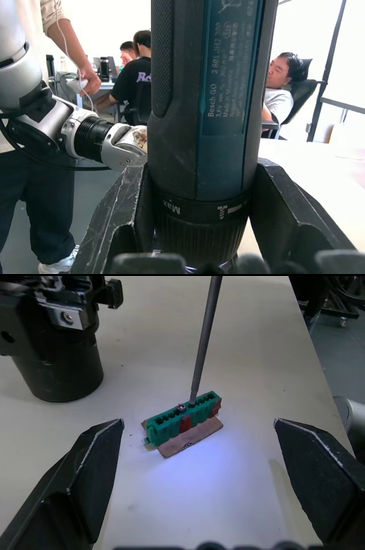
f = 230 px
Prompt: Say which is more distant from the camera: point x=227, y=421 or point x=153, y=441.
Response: point x=227, y=421

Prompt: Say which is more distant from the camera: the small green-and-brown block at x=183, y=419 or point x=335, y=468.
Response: small green-and-brown block at x=183, y=419

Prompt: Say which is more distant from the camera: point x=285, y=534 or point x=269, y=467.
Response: point x=269, y=467

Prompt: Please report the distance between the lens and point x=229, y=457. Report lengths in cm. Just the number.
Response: 12.8

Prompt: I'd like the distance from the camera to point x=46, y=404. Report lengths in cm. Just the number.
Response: 14.4

